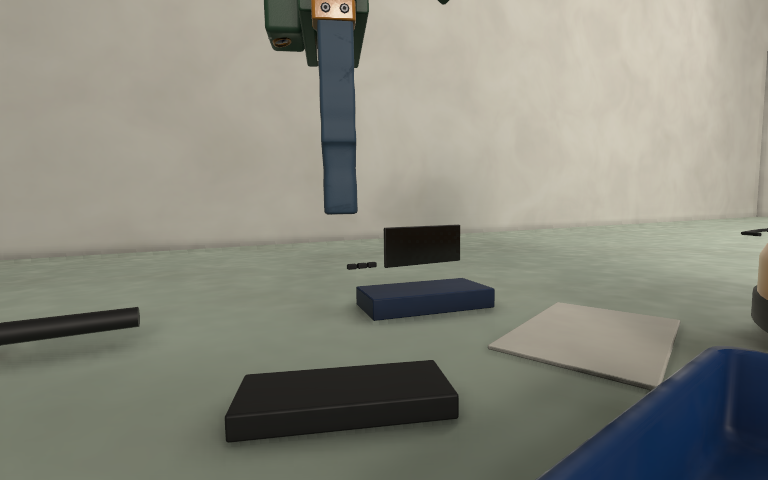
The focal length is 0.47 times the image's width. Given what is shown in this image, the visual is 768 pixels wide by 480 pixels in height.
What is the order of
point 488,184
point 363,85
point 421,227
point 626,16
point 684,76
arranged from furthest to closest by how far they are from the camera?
point 684,76, point 626,16, point 488,184, point 363,85, point 421,227

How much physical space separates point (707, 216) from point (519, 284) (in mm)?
3773

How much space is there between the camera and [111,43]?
1.269 metres

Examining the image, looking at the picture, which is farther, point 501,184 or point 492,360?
point 501,184

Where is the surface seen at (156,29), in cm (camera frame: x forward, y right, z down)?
(132.6, -80.6, -74.6)

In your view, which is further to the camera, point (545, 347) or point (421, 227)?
point (421, 227)

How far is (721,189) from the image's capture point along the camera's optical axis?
3449 millimetres

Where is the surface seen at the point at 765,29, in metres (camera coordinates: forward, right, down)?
(3.665, 3.735, -2.061)

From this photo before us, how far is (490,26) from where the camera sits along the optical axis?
203.9 cm

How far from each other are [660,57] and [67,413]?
377.4 cm

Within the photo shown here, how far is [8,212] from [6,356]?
1.148 metres

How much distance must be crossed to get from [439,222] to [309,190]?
0.713 m

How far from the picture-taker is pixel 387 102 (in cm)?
177.5

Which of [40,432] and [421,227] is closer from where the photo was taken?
[40,432]

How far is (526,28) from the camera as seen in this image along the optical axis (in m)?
2.166

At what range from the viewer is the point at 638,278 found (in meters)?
0.725

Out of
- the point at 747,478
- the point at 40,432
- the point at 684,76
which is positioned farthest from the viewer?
the point at 684,76

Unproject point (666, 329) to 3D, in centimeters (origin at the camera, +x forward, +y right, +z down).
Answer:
(41.2, 31.1, 9.9)

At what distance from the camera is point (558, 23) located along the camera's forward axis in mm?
2288

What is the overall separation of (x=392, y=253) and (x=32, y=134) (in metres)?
1.365

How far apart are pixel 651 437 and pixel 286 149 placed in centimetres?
157.6

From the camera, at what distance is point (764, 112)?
3.761 metres

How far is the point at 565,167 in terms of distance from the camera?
7.894 feet
